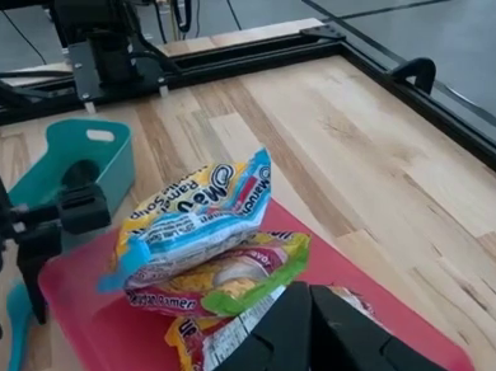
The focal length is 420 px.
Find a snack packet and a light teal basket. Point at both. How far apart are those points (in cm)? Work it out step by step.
Snack packet: at (215, 290), depth ≈ 27.1 cm
Light teal basket: at (94, 140), depth ≈ 47.2 cm
Difference in the image plane ≈ 21.9 cm
Depth difference = 47.2 - 27.1 = 20.1 cm
Straight-line distance = √(difference in the image plane² + depth difference²) = √(21.9² + 20.1²) = 29.7 cm
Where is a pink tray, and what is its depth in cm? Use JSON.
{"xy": [113, 336], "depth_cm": 33.4}
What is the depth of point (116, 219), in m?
0.43
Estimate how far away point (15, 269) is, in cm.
38.8
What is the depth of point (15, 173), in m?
0.49
